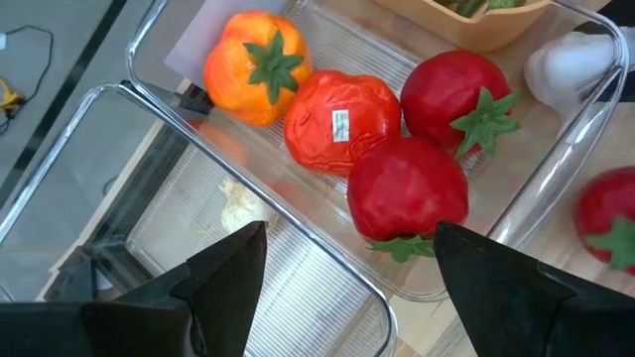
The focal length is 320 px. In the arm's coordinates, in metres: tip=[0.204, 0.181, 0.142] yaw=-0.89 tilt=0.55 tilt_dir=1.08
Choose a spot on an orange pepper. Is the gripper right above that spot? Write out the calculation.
Orange pepper: pixel (253, 63)
Spot straight below the gripper: (368, 235)
Gap right in the image ≈ -0.074 m
Gap up in the image ≈ 0.112 m
Image right, in the arm's axes = (cos(yaw), sin(yaw)) = (cos(-0.89), sin(-0.89)) = (0.629, -0.777)
Image up, in the arm's axes = (-sin(yaw), cos(yaw)) = (0.777, 0.629)
Move = gap right · image right + gap up · image up = -0.074 · (0.629, -0.777) + 0.112 · (0.777, 0.629) = (0.040, 0.128) m
New position = tip + move = (0.204, 0.181) + (0.040, 0.128) = (0.244, 0.309) m
Distance to move = √(0.040² + 0.128²) = 0.134 m
Lined up (within 0.02 m)? 0.134 ≥ 0.02, so no
